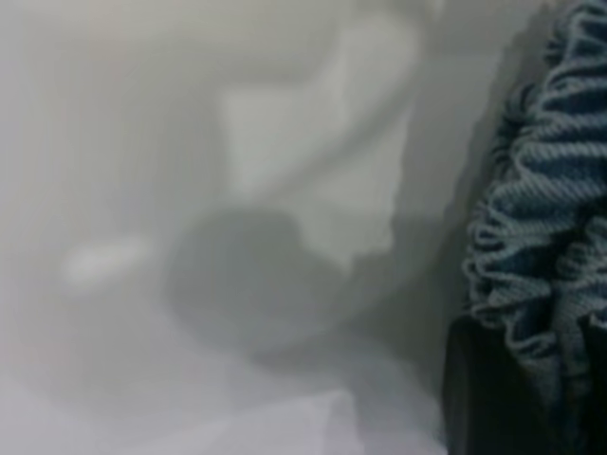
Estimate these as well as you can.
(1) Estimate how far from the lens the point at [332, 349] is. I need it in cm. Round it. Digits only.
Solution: 12
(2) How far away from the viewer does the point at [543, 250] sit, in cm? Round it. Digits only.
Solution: 12
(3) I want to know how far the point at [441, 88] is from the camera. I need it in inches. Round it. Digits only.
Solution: 5
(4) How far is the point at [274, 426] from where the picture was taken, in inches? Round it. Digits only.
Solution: 5
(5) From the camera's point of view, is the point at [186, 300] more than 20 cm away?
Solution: no
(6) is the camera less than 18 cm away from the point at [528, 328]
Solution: yes
